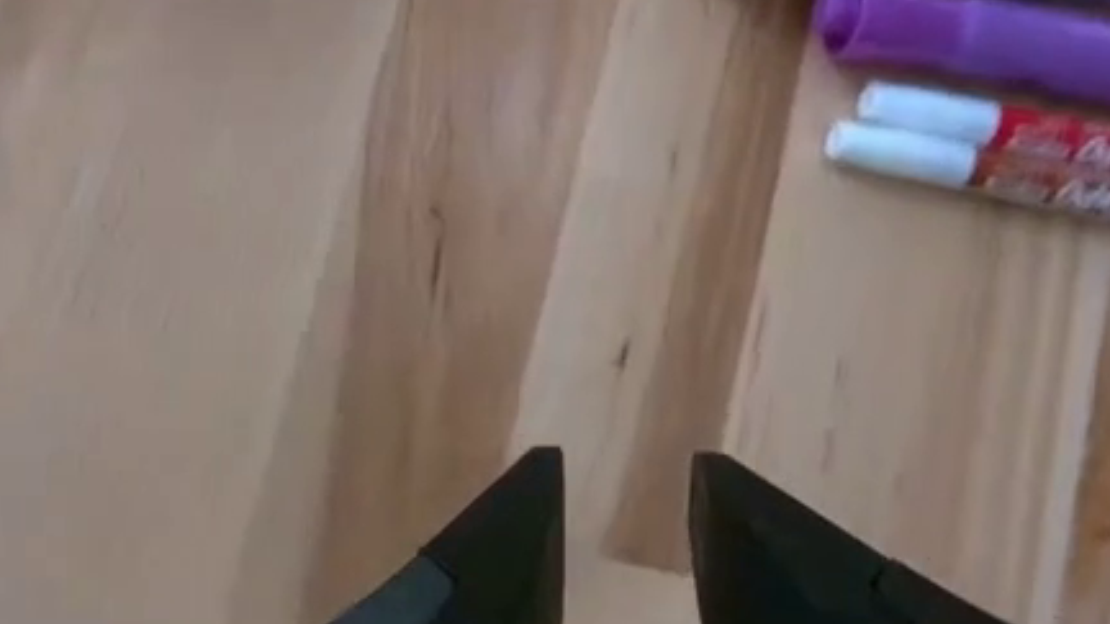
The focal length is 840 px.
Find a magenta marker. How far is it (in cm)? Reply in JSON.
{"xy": [887, 21], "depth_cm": 18.0}
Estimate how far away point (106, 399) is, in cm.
15.2
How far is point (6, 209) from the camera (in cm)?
15.1
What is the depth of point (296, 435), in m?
0.158
